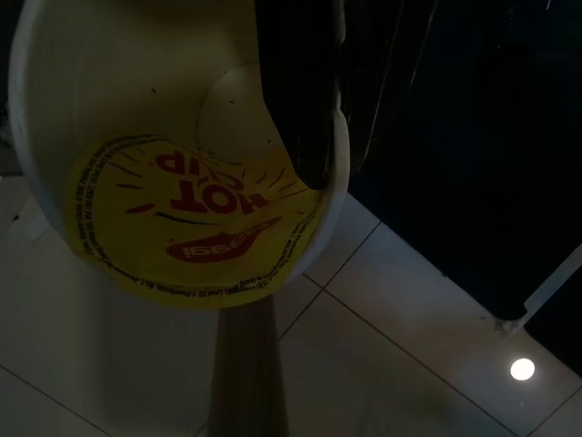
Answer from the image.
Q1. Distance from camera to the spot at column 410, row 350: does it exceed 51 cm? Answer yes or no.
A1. yes

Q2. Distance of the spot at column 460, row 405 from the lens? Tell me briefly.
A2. 79.7 cm, roughly.

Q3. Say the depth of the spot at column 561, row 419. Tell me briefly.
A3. Around 79.3 cm.

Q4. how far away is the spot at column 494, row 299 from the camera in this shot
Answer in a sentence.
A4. That's 73.6 cm.

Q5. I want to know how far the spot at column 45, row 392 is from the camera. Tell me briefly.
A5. Maybe 84.5 cm.

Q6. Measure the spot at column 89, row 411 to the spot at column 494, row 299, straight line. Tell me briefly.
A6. Close to 94.1 cm.

